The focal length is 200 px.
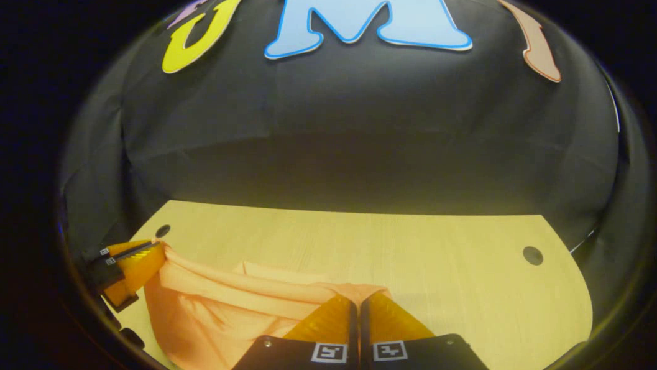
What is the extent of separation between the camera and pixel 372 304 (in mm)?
104

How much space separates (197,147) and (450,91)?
533mm

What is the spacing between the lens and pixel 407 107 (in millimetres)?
278

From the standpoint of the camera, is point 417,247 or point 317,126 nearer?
point 417,247

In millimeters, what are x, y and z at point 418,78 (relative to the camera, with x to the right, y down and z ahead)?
(132, -198, 249)

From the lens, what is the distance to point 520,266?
0.183 m

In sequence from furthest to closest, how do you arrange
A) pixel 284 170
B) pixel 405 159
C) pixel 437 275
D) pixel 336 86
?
pixel 284 170
pixel 405 159
pixel 336 86
pixel 437 275

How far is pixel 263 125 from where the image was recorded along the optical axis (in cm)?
34.3

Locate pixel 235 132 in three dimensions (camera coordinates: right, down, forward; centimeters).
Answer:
(-19.0, -12.3, 36.0)

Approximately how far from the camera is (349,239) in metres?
0.313

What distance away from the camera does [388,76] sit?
0.261m

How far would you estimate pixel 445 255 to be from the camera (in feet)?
0.825

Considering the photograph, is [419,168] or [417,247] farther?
[419,168]

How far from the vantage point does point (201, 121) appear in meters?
0.366

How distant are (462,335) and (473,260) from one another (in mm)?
143

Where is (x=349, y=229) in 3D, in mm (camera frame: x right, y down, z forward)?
(36, 87, 334)

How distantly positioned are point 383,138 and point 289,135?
0.162 m

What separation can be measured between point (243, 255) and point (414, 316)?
0.914 feet

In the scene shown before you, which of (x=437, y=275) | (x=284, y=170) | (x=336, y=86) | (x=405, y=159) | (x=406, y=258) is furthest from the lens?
(x=284, y=170)

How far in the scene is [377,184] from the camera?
1.153 feet

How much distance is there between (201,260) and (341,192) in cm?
30.7

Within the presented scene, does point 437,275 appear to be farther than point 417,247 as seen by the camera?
No

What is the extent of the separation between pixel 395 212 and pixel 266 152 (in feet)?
0.934
